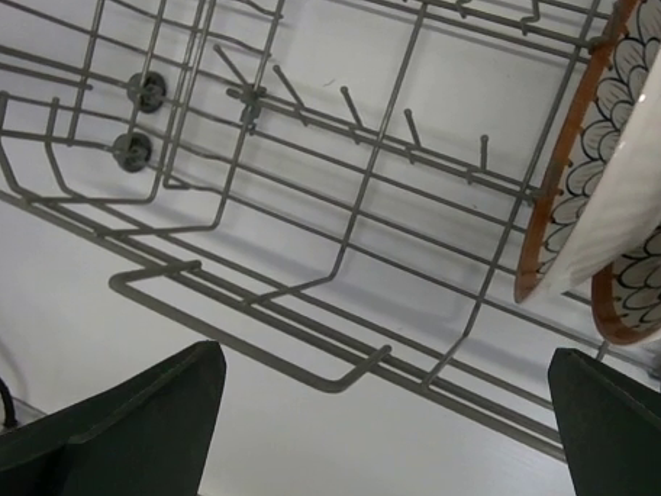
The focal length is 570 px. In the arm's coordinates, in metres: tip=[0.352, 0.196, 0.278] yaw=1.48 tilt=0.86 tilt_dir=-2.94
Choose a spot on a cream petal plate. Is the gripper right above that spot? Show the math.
Cream petal plate: at (651, 96)
Spot straight below the gripper: (508, 288)
Gap right in the picture ≈ 0.071 m
Gap up in the picture ≈ 0.078 m
Picture right, in the arm's axes = (cos(yaw), sin(yaw)) = (cos(1.48), sin(1.48)) = (0.091, 0.996)
Picture up, in the arm's axes = (-sin(yaw), cos(yaw)) = (-0.996, 0.091)
Move = gap right · picture right + gap up · picture up = 0.071 · (0.091, 0.996) + 0.078 · (-0.996, 0.091) = (-0.071, 0.078) m
Target = tip + move = (0.352, 0.196) + (-0.071, 0.078) = (0.281, 0.274) m
Distance to move = √((-0.071)² + 0.078²) = 0.105 m
Lined up (within 0.02 m)? 0.105 ≥ 0.02, so no
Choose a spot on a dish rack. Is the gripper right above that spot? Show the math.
Dish rack: at (139, 118)
Spot straight below the gripper: (508, 288)
Gap right in the picture ≈ -0.312 m
Gap up in the picture ≈ 0.143 m
Picture right, in the arm's axes = (cos(yaw), sin(yaw)) = (cos(1.48), sin(1.48)) = (0.091, 0.996)
Picture up, in the arm's axes = (-sin(yaw), cos(yaw)) = (-0.996, 0.091)
Move = gap right · picture right + gap up · picture up = -0.312 · (0.091, 0.996) + 0.143 · (-0.996, 0.091) = (-0.171, -0.298) m
Target = tip + move = (0.352, 0.196) + (-0.171, -0.298) = (0.181, -0.102) m
Distance to move = √((-0.171)² + (-0.298)²) = 0.344 m
Lined up (within 0.02 m)? 0.344 ≥ 0.02, so no
